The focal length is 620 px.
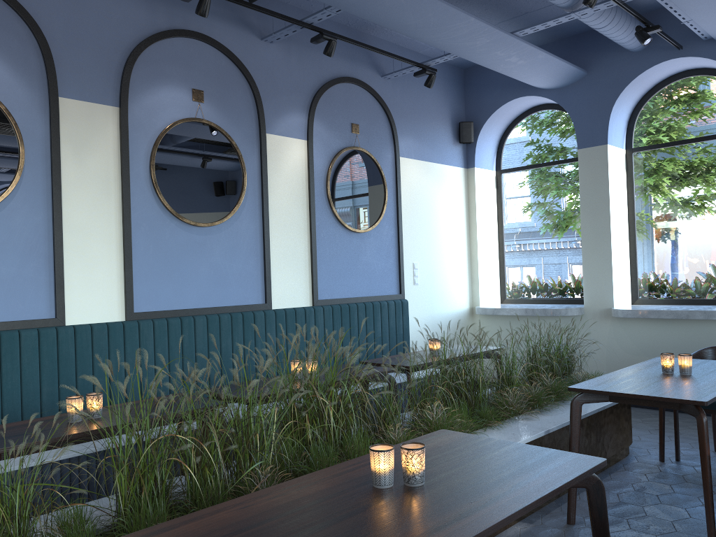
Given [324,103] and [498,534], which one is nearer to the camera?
[498,534]

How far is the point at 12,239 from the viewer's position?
392 centimetres

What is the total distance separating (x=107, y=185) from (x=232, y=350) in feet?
5.18

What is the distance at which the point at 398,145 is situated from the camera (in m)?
6.63

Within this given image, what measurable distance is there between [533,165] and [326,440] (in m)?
5.49

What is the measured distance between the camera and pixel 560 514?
3.57m

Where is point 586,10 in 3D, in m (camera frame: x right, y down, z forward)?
(1.84, -2.08, 4.98)

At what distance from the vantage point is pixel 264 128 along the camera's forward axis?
5345 millimetres

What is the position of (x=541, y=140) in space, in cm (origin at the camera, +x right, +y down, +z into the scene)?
(220, -154, 743)

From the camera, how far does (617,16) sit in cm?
545

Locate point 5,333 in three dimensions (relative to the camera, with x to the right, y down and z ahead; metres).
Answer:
(-2.17, 0.40, 3.81)

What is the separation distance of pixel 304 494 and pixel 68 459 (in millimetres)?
2302

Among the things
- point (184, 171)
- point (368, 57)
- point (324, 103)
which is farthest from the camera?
point (368, 57)

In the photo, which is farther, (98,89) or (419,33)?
(419,33)

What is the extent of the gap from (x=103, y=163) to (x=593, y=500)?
3.75 meters

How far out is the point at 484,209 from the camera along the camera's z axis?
7.64 metres

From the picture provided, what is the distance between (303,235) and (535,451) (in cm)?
372

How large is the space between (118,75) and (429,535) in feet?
13.2

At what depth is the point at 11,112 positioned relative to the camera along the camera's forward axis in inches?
155

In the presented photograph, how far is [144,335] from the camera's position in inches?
175

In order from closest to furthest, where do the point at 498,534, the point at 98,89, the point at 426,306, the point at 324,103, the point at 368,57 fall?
the point at 498,534 < the point at 98,89 < the point at 324,103 < the point at 368,57 < the point at 426,306

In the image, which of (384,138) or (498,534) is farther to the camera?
(384,138)

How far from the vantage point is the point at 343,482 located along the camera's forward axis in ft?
6.47
